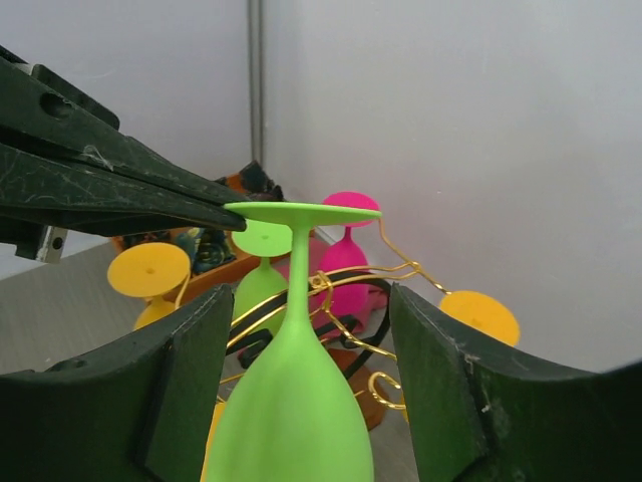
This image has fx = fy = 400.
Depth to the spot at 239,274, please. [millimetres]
~736 mm
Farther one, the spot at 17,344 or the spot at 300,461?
the spot at 17,344
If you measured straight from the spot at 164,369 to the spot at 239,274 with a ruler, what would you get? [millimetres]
~662 mm
